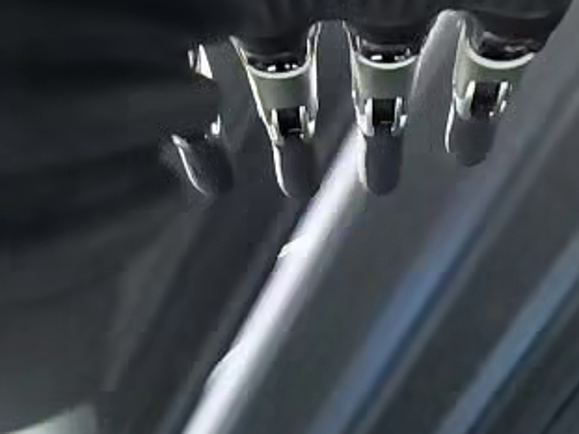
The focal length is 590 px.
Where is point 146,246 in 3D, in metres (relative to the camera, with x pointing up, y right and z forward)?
(-0.004, -0.019, 0.081)

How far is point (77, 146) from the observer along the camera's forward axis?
68 millimetres

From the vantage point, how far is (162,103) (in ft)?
0.229

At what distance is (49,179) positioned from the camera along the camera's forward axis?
0.229 feet

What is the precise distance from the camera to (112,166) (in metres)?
0.072

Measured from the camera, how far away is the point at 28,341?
8.5 centimetres

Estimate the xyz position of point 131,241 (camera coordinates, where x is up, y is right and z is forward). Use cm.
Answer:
(-0.3, -2.1, 8.0)

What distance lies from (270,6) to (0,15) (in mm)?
30

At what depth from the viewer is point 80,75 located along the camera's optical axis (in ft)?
0.205

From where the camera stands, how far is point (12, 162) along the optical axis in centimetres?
6.5

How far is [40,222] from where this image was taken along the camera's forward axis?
0.073 meters

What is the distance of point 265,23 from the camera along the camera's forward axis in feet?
0.244

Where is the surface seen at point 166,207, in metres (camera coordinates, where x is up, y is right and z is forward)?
(0.001, -0.016, 0.078)

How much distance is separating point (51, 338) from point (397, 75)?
9.7 centimetres
